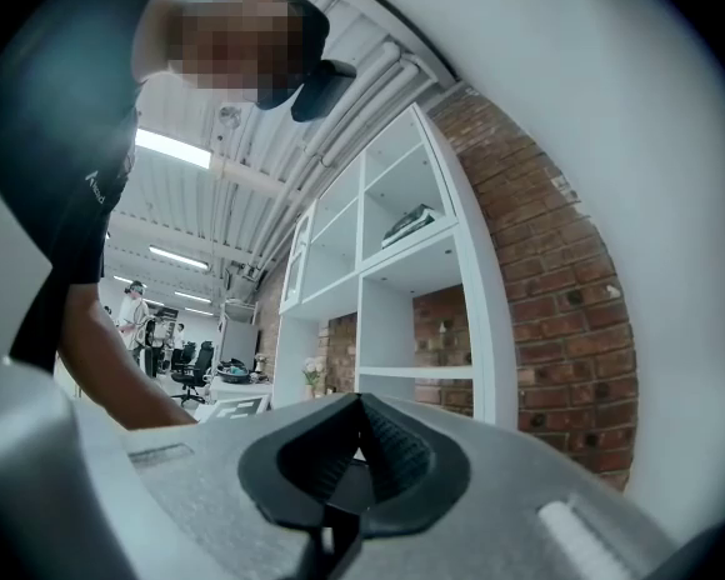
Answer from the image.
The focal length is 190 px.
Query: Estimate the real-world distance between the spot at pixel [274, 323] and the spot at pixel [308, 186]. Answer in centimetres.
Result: It's about 170.2 cm.
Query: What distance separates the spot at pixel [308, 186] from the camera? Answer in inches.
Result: Around 64.7 in.
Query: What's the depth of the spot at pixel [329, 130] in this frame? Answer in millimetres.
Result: It's roughly 1156 mm from the lens.
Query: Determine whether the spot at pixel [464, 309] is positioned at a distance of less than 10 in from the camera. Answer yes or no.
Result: no
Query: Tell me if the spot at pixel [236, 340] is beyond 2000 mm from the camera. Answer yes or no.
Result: yes
